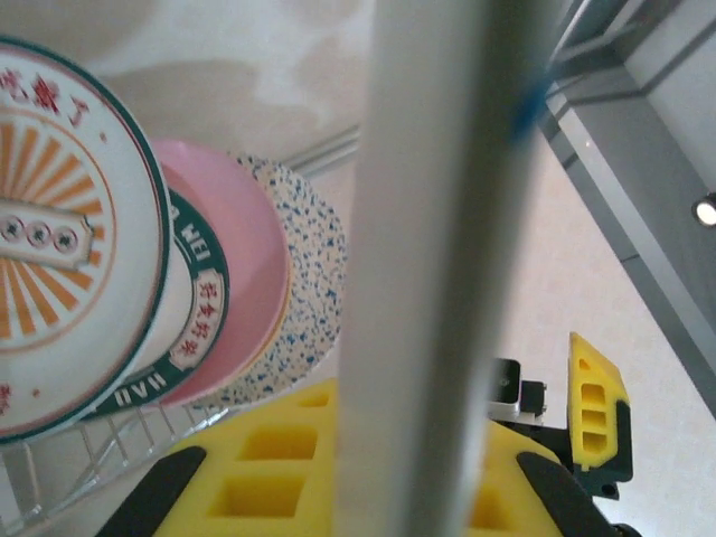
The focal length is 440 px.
(1) Work out how far the spot at pixel (348, 100) is from the camera's viewpoint.
[A] 0.370 meters
[B] 0.604 meters
[C] 0.227 meters
Solution: [B] 0.604 meters
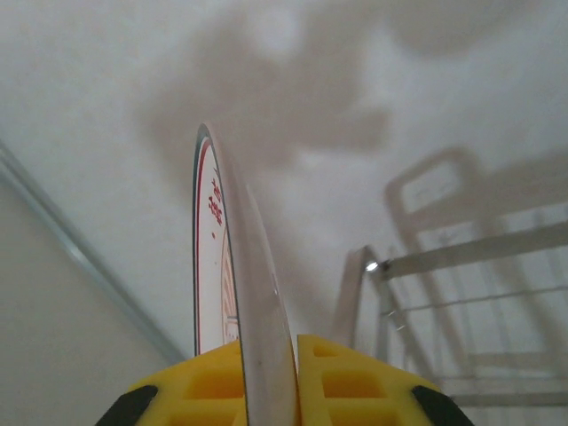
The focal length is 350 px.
(2) Work out how far the spot at pixel (359, 40) is from the camera's viewpoint.
[A] 0.365 meters
[B] 0.661 meters
Solution: [A] 0.365 meters
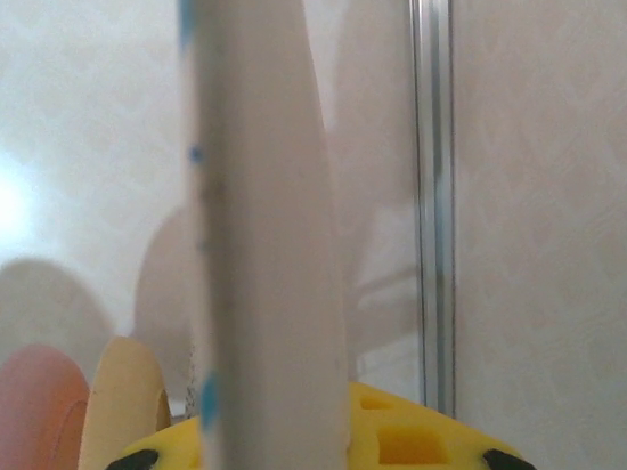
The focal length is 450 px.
(3) Work out how far the spot at pixel (521, 212) is from the camera's viewpoint.
[A] 0.229 meters
[B] 0.357 meters
Solution: [B] 0.357 meters
